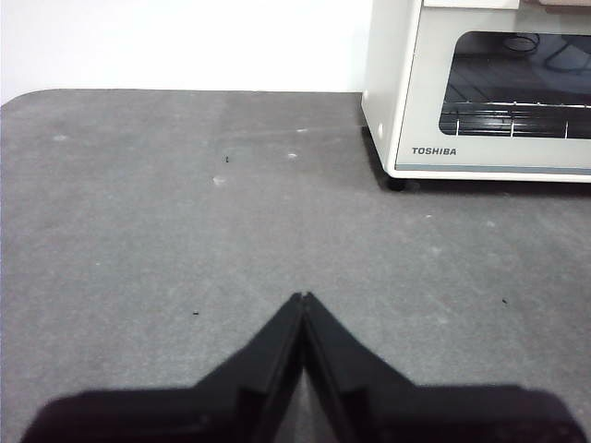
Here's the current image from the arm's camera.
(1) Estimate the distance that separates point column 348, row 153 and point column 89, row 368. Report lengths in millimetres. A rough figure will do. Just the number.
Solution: 352
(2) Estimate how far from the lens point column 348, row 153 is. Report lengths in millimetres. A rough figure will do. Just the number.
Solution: 497
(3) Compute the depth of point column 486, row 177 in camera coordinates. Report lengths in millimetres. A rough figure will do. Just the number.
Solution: 400
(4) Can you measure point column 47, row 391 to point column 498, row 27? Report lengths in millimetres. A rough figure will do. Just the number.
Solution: 394
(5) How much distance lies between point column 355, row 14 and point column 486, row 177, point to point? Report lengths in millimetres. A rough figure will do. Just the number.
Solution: 370
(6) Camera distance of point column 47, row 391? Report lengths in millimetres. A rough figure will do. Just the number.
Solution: 230
